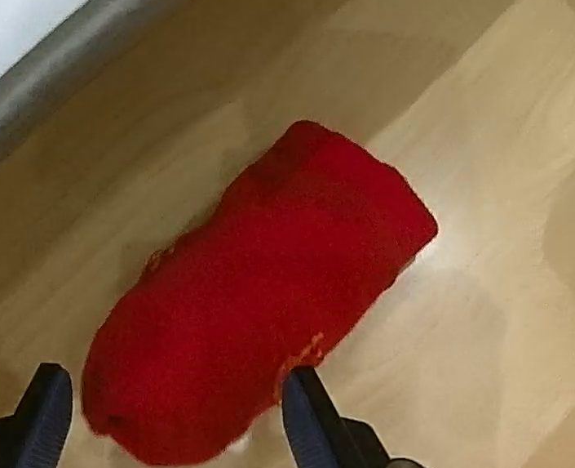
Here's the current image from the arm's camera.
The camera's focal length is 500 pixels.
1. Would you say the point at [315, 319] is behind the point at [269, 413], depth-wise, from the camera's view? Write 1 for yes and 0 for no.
0
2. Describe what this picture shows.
A red, sock-like fabric item lies on a pale wood-look surface, with dark gripper tips at the bottom edge and a grey bar in the top left corner.
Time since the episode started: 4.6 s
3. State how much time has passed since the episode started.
4.6 seconds have passed since the episode started.
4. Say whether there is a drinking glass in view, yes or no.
No, there is no drinking glass in view.
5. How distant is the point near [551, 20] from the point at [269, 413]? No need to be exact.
I'd say 21 centimeters.
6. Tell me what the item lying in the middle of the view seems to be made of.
It seems to be made of soft knitted fabric.
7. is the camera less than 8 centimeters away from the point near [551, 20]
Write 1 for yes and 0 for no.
0
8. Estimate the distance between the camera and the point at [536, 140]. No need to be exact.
Roughly 19 centimeters from the viewpoint.
